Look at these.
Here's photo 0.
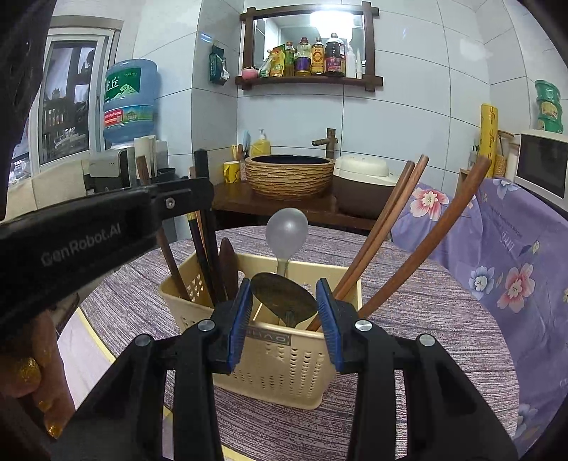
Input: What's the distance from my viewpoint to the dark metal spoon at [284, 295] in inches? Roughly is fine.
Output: 6 inches
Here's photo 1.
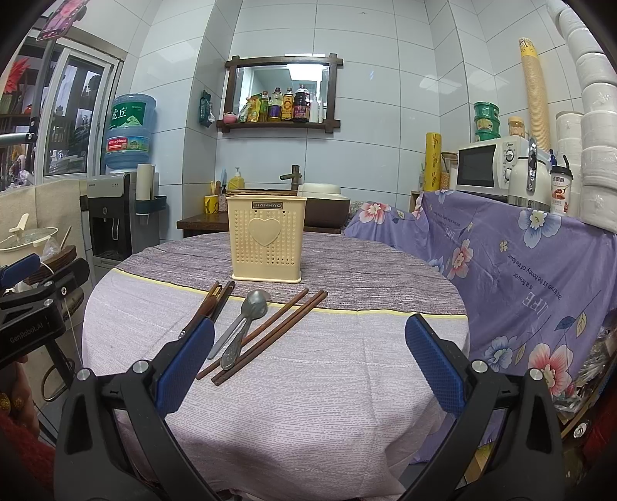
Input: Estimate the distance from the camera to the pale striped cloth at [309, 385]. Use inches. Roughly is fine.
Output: 8 inches
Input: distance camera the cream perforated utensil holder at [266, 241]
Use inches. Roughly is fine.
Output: 17 inches
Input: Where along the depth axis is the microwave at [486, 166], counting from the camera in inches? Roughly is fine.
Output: 30 inches
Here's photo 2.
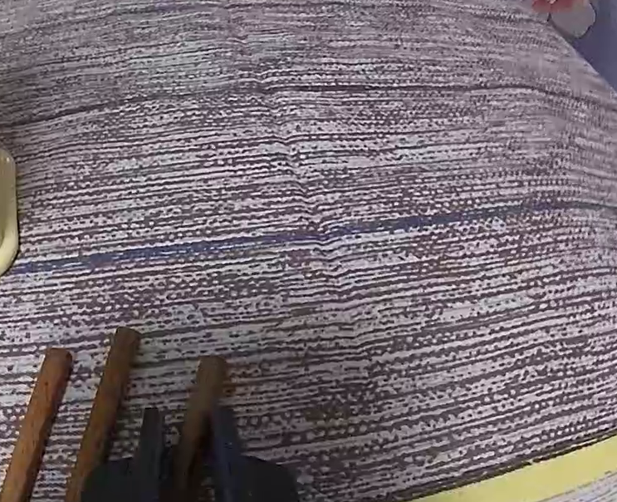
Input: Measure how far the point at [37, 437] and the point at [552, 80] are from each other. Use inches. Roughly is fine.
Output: 12 inches
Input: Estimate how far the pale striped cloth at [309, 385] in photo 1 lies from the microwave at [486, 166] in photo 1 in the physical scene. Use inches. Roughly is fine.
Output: 42 inches
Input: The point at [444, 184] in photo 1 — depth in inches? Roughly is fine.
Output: 46 inches
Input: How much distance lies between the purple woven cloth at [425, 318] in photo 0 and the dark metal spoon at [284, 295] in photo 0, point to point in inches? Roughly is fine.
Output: 12 inches
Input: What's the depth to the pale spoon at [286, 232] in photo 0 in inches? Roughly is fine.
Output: 7 inches
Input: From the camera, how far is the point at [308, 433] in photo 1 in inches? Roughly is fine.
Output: 6 inches
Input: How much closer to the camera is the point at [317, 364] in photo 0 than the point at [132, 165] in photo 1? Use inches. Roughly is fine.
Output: 30 inches
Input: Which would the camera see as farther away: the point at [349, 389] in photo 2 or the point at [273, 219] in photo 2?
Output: the point at [273, 219] in photo 2
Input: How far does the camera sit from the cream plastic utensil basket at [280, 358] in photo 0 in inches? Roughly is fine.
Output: 5 inches
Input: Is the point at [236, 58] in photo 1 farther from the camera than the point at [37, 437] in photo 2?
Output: yes
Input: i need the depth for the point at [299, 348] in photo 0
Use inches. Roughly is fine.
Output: 5 inches
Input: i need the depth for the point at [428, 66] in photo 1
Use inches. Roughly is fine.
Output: 46 inches
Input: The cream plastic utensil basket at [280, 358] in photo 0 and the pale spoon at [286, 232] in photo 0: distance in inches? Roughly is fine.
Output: 4 inches
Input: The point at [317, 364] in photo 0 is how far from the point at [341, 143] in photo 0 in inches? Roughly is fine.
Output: 44 inches
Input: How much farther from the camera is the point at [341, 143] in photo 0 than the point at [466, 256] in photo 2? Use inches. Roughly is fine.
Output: 35 inches
